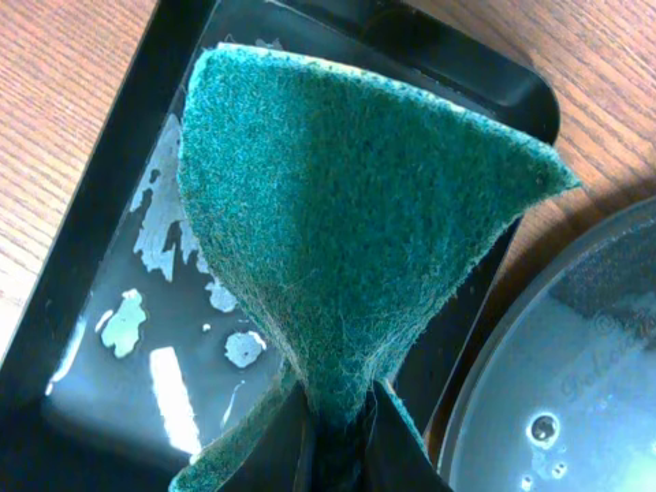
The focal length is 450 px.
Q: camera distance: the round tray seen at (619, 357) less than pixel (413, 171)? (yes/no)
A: No.
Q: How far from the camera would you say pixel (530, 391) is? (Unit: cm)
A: Approx. 25.4 centimetres.
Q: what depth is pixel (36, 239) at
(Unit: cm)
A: Approx. 22.6 centimetres.
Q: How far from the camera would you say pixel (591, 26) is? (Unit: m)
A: Approx. 0.250 metres.
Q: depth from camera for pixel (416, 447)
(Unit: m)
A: Approx. 0.065 metres.
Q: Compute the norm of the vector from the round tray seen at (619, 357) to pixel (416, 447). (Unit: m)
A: Approx. 0.254 metres.
